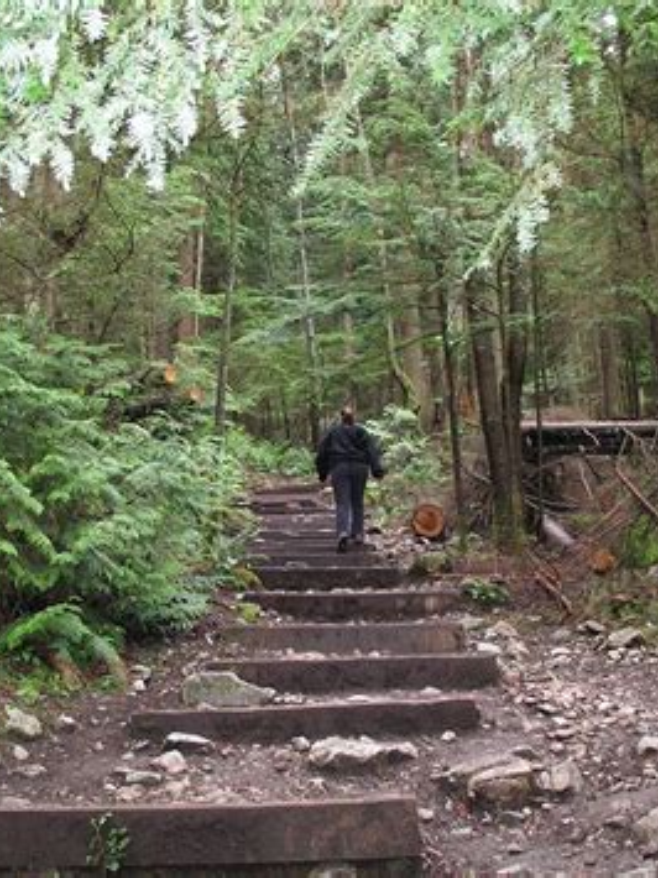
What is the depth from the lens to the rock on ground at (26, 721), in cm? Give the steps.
Edge pixels: (5, 716), (43, 733)
True size across the line of sight ≈ 26.1 cm
Size in the image = √((43 - 5)² + (733 - 716)²) = 42 px
Focal length ≈ 930 px
Depth = focal length × true size / size in the image = 930 × 26.1 / 42 = 577.9 cm
